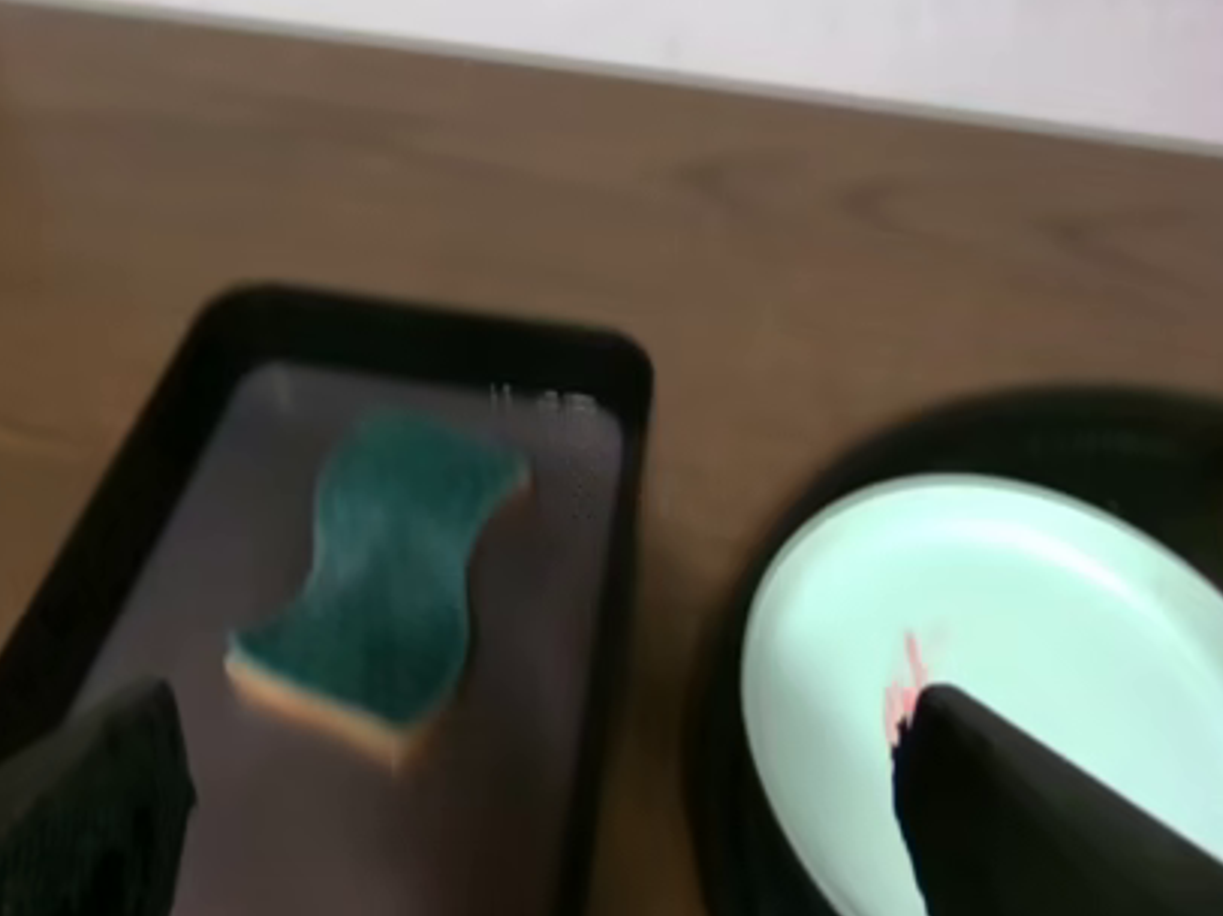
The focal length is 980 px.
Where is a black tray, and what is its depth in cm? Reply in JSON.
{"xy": [1128, 447], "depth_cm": 40.3}
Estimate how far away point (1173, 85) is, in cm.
54.0
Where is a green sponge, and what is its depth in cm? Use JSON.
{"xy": [350, 661], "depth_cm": 30.7}
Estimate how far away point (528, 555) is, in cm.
37.1
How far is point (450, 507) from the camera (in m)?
0.350
